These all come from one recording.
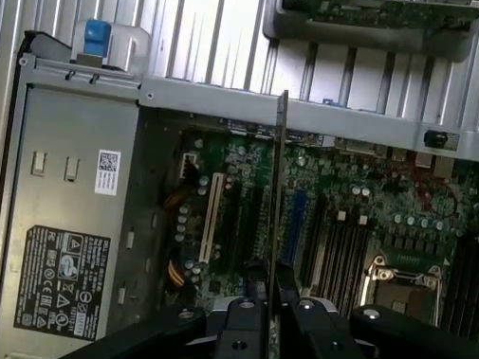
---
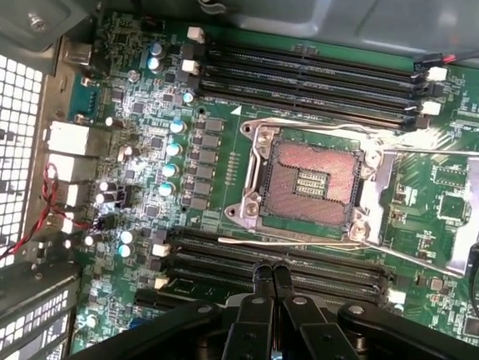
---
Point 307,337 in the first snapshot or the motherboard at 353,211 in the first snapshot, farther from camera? the motherboard at 353,211 in the first snapshot
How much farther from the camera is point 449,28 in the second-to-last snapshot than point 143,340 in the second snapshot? 9.4 inches
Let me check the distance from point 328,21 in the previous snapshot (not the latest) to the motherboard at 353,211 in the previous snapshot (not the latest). 7.2 inches
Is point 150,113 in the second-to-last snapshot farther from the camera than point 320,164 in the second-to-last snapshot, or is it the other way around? point 320,164 in the second-to-last snapshot
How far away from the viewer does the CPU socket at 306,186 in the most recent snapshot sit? 8.3 inches
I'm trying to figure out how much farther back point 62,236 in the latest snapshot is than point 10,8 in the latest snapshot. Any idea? 3.1 inches
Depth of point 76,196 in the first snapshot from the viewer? 8.5 inches
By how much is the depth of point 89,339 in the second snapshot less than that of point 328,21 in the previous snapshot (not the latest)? 4.6 inches
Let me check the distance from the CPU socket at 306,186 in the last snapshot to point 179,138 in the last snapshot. 3.5 inches
